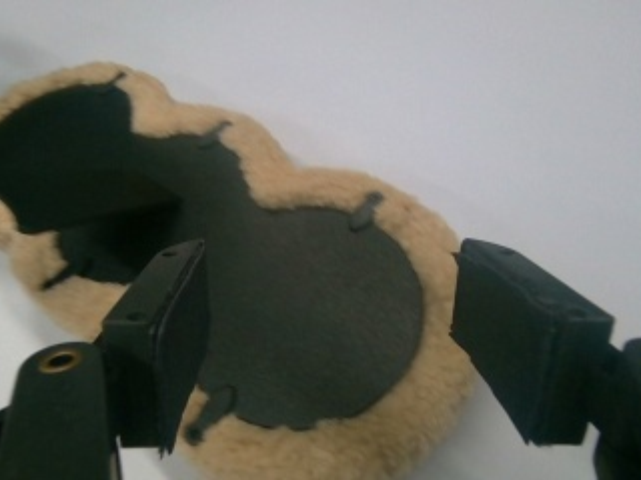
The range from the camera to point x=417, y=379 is 14.0 cm.
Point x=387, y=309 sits 15.5 cm from the camera.
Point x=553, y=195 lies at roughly 21.4 cm from the camera.
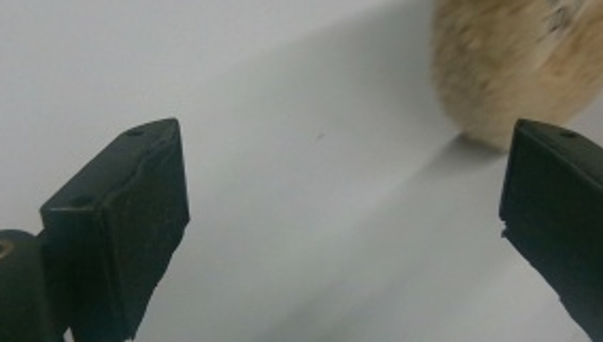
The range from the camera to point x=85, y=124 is 17.5 cm.
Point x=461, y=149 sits 18.7 cm from the camera.
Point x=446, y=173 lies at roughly 18.0 cm from the camera.
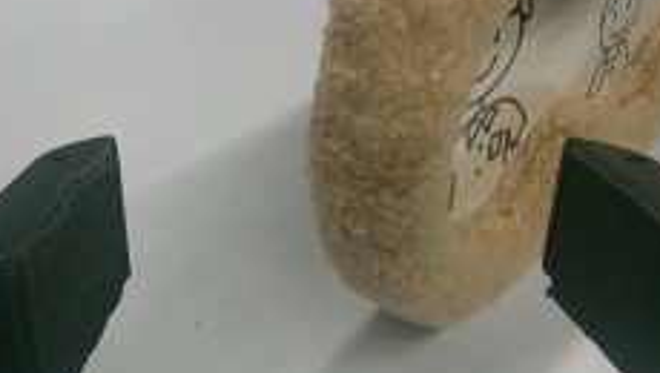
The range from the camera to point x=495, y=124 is 17.3 cm.
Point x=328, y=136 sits 12.9 cm from the camera.
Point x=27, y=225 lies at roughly 7.7 cm from the camera.
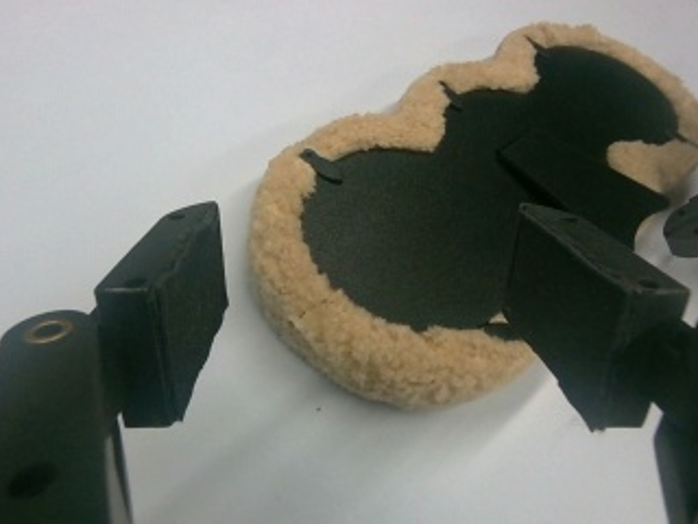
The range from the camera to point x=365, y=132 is 21.0 cm.
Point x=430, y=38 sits 32.4 cm from the camera.
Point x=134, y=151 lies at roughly 21.4 cm from the camera.
